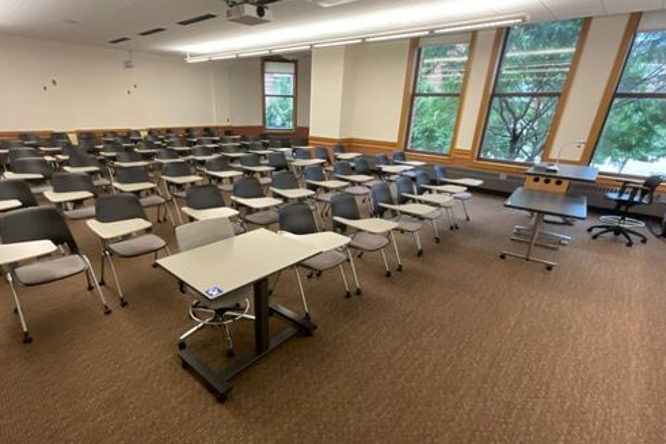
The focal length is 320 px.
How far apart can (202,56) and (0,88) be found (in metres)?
5.07

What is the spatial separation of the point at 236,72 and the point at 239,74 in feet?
0.34

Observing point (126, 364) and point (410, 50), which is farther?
point (410, 50)

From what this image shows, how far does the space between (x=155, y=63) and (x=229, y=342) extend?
35.9 feet

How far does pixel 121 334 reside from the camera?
8.01ft

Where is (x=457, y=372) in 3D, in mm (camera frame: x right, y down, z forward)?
(869, 1070, 2425)

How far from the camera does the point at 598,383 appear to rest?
8.07 feet

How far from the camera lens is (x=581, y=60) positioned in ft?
20.8

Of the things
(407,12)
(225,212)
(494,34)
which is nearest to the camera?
(225,212)

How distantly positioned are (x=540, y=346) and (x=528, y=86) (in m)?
6.14

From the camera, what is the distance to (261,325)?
2284mm

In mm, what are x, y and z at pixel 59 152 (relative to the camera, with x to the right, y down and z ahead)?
(-6275, -1577, 6816)

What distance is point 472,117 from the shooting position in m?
7.60

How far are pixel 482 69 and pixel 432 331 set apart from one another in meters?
6.55

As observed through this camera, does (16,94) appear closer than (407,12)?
No

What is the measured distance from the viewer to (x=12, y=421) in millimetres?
1706

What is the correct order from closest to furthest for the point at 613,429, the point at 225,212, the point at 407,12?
the point at 613,429 < the point at 225,212 < the point at 407,12

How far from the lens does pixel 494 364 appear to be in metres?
2.54

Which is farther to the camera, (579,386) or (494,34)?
(494,34)

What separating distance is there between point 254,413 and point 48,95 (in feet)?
34.5

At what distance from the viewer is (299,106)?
39.2 feet

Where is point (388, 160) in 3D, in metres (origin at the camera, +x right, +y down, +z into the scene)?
(1.14, -1.31, 7.01)

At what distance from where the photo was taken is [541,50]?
265 inches
